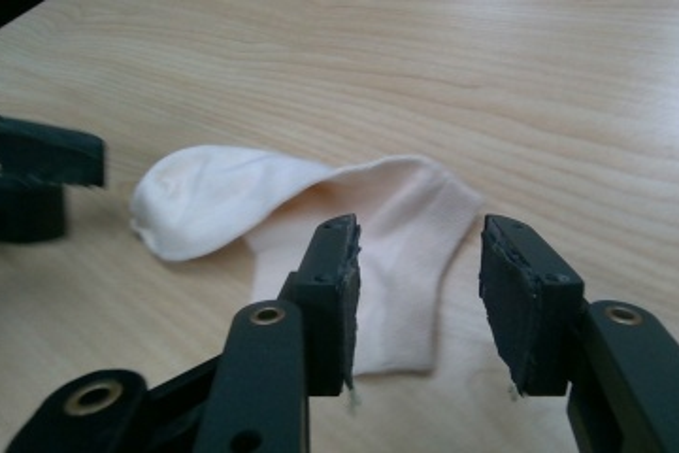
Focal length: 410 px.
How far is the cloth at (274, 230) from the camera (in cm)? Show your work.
True size ≈ 12.8 cm
Edge pixels: (137, 190), (441, 280)
Size in pixels = √((441 - 137)² + (280 - 190)²) = 317 px
Distance from the camera = focal length × true size / size in pixels = 410 × 12.8 / 317 = 16.6 cm
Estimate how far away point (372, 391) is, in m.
0.131
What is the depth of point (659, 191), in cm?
15.1
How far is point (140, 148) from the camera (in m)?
0.233
